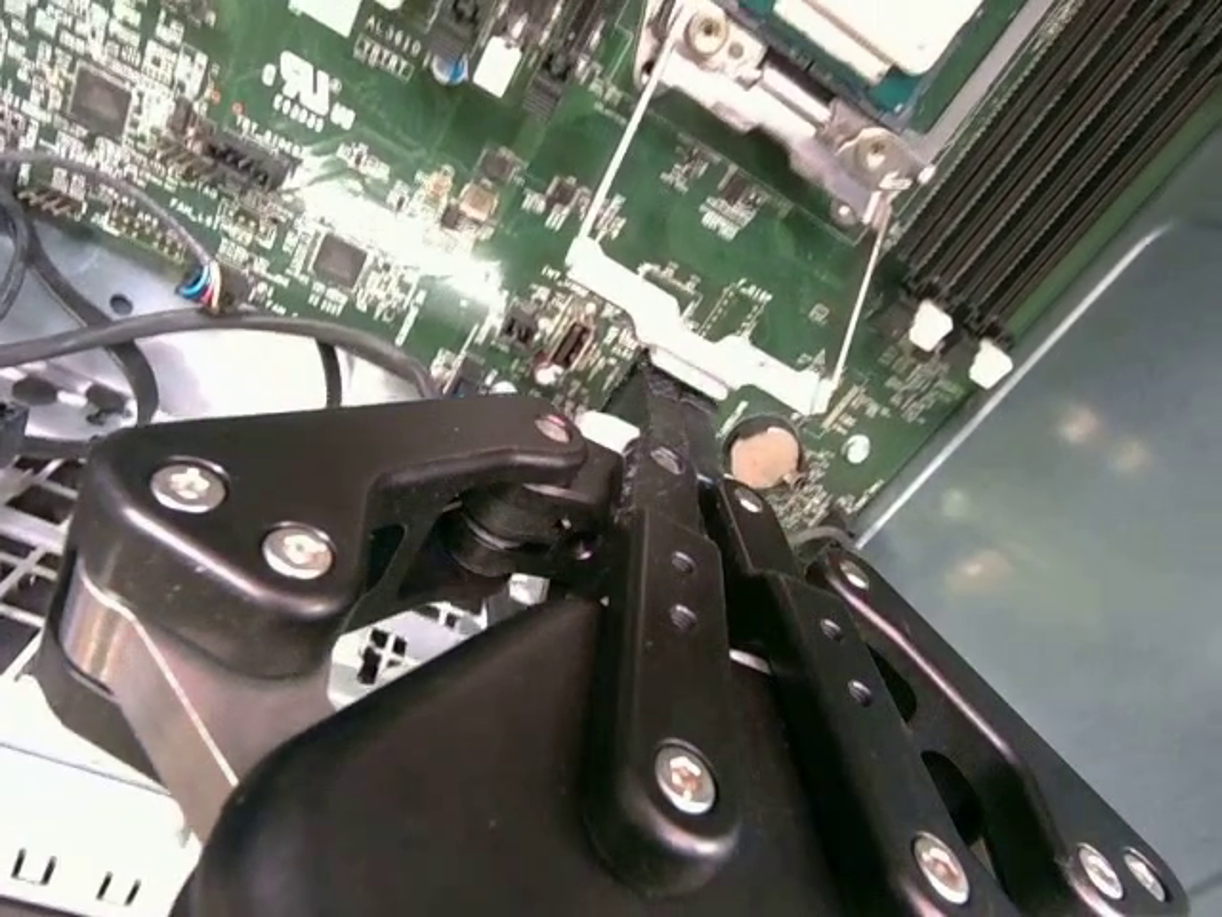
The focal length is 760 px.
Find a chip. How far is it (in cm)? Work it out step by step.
Location: (100, 104)
Edges: (92, 133), (108, 76)
Size in the image = sqrt((108 - 92)^2 + (133 - 76)^2) = 59 px
True size ≈ 1.3 cm
Distance = focal length * true size / size in the image = 760 * 1.3 / 59 = 16.7 cm
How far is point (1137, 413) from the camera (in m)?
0.163
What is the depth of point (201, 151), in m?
0.169
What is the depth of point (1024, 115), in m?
0.170
